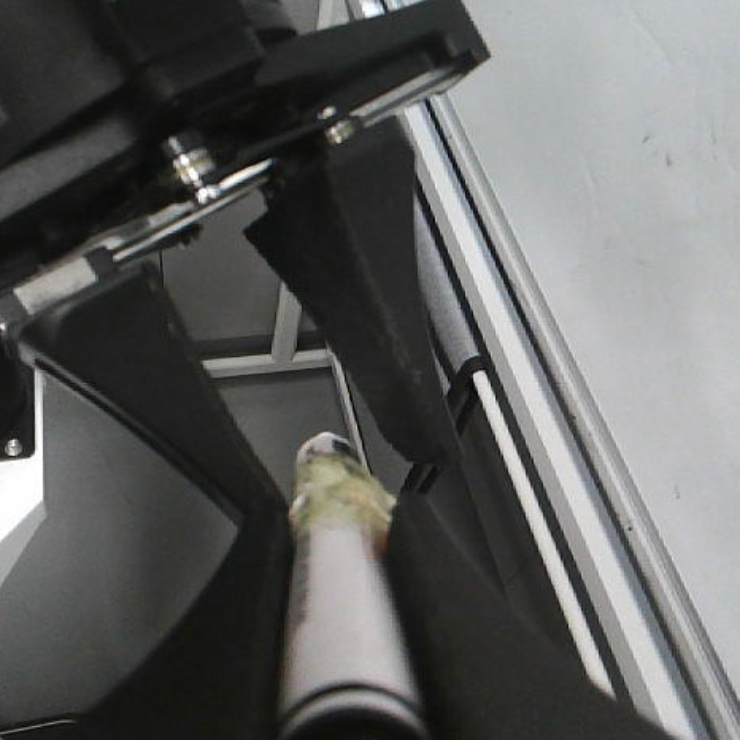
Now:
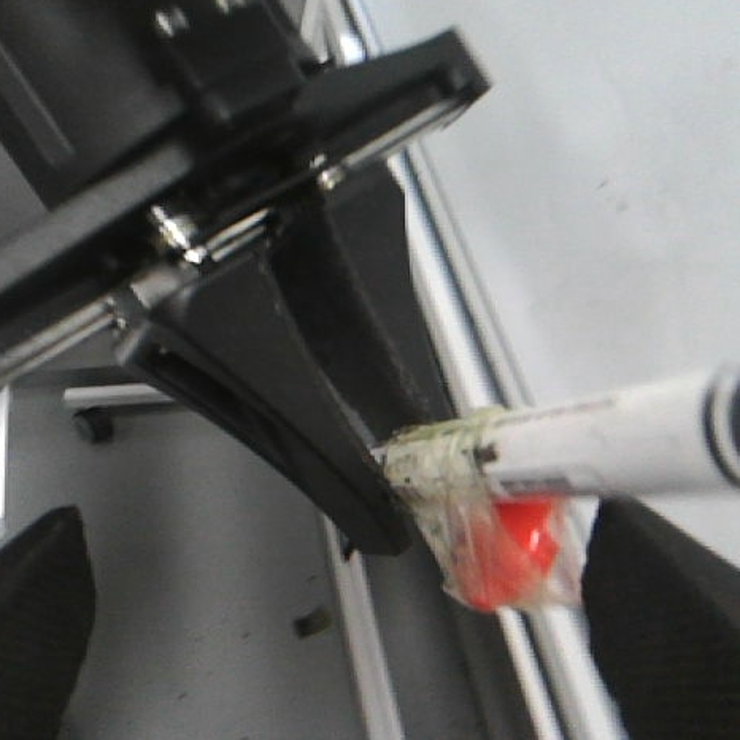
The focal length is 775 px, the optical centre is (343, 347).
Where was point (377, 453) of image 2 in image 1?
moved
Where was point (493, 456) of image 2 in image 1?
moved
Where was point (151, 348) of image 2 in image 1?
moved
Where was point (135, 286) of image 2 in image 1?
moved
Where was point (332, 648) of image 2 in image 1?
hidden
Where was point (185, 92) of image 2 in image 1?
moved
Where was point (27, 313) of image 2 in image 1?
moved
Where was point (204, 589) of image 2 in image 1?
hidden
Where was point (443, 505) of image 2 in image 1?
moved
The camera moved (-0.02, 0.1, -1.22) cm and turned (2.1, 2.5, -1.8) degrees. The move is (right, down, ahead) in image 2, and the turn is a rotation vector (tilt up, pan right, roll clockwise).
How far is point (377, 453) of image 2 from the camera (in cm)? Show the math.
Match in image 1: it moved, so can't triangulate
Depth ≈ 17.7 cm
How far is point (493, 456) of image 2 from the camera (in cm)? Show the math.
Match in image 1: it moved, so can't triangulate
Depth ≈ 13.0 cm
